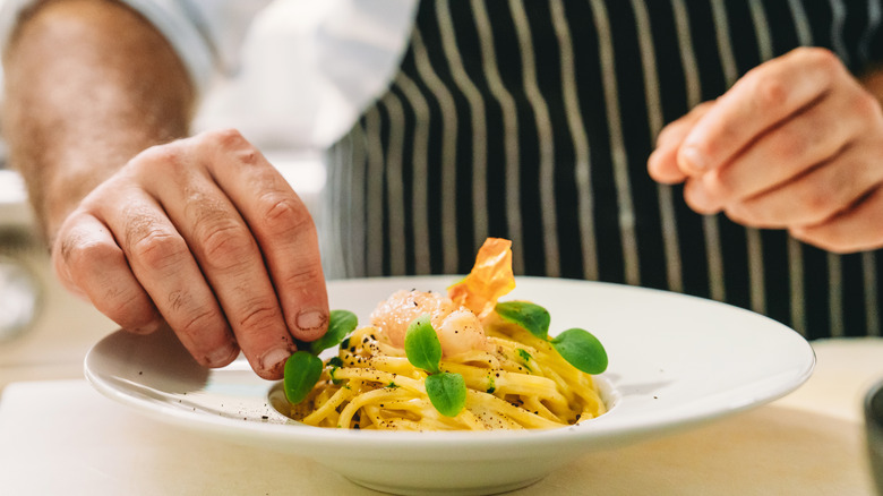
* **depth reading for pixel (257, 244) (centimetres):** 40.1
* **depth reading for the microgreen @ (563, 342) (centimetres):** 41.1
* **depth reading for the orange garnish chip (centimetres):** 42.7
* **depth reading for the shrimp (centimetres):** 41.0
